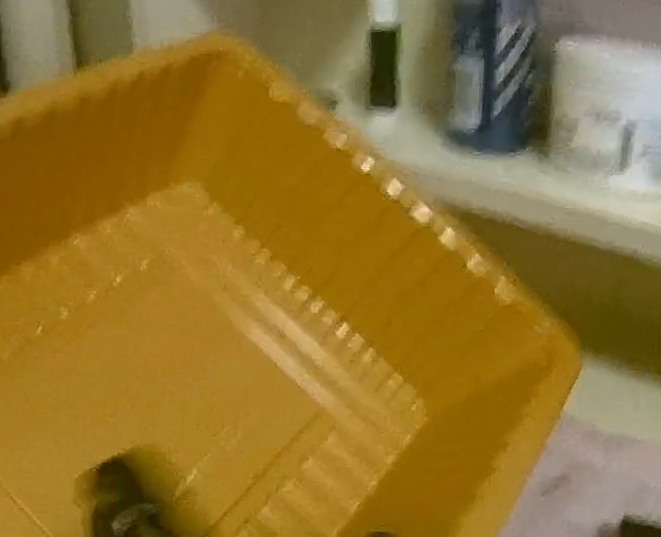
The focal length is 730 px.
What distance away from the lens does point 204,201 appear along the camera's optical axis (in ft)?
1.053

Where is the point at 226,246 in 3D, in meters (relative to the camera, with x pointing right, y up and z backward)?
(-0.044, 0.010, -0.312)

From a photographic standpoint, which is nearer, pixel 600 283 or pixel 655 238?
pixel 655 238

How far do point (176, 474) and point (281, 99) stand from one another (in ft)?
0.521

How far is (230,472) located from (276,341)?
64mm

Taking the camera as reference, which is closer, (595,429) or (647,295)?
(595,429)

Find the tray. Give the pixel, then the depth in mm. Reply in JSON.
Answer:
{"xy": [116, 330], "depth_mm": 259}

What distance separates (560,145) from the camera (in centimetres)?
30.8

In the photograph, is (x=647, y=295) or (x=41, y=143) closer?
(x=41, y=143)

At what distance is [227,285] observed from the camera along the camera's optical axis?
29.9 centimetres

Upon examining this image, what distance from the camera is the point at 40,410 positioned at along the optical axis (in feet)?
0.738

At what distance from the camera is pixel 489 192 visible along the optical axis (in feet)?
1.009

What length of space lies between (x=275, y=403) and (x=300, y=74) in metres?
0.239

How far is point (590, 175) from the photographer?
0.298m

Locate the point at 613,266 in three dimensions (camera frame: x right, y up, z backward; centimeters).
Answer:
(14.9, 0.4, -37.3)

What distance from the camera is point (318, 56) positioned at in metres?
0.433

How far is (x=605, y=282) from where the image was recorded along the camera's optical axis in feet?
1.240

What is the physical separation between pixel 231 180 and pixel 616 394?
206 mm
